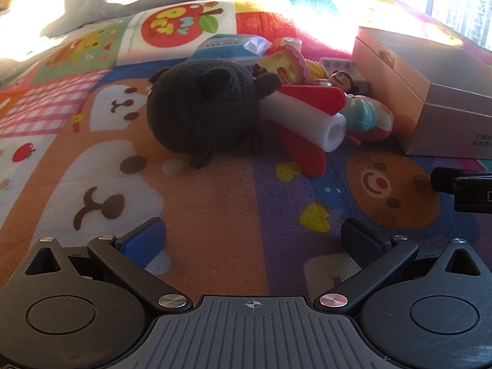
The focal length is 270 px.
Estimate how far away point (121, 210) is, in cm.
16.5
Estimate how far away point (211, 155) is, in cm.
19.3
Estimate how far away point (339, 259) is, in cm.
14.0
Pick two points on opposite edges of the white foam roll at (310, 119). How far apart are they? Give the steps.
Real span ~ 6.4 cm
Edge pixels: (268, 96), (343, 138)
Span in pixels = sqrt((343 - 268)**2 + (138 - 96)**2) = 86 px
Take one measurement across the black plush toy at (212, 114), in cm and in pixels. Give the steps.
Real span ~ 8.0 cm
Edge pixels: (148, 96), (256, 127)
Span in pixels = sqrt((256 - 148)**2 + (127 - 96)**2) = 112 px
